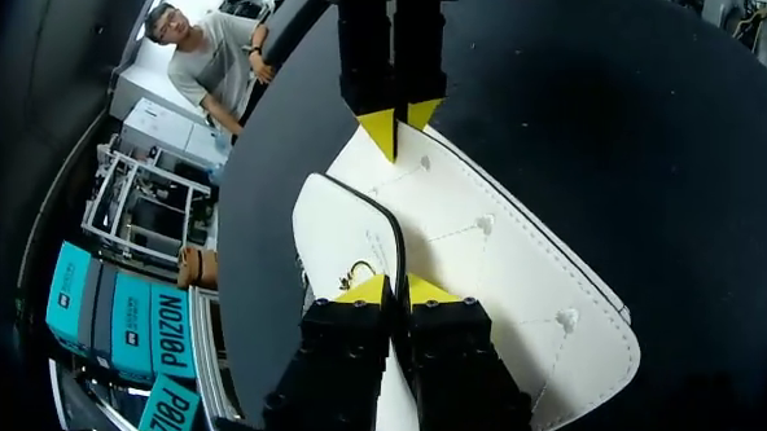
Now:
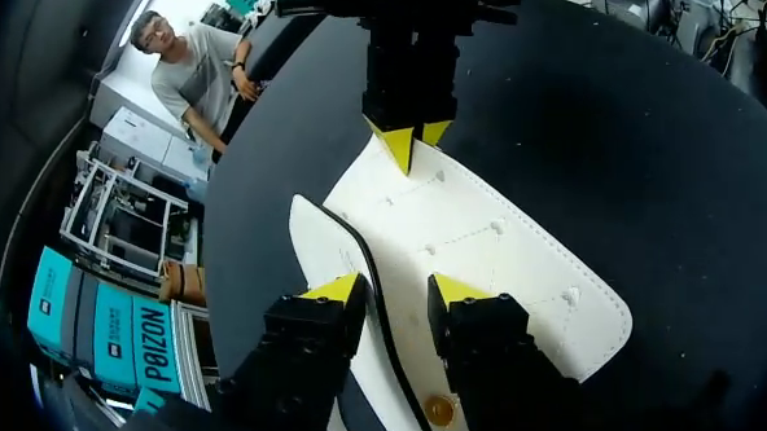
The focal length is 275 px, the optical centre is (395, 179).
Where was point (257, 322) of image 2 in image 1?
[261, 309]
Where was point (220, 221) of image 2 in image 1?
[233, 207]
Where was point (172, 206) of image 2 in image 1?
[195, 192]
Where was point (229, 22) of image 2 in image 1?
[249, 8]
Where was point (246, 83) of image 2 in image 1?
[263, 67]
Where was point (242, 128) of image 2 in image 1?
[255, 114]
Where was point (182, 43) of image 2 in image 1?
[197, 32]
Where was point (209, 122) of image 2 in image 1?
[227, 107]
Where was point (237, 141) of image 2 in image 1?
[251, 126]
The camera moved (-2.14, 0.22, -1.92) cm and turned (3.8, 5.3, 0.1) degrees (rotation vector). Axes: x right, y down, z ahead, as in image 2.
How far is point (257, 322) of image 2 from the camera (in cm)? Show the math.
In image 1: (261, 309)
Lens distortion: too large to triangulate
Depth by eye ≈ 28.3 cm
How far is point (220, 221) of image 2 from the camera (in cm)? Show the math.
In image 1: (233, 207)
Lens distortion: too large to triangulate
Depth by eye ≈ 47.1 cm
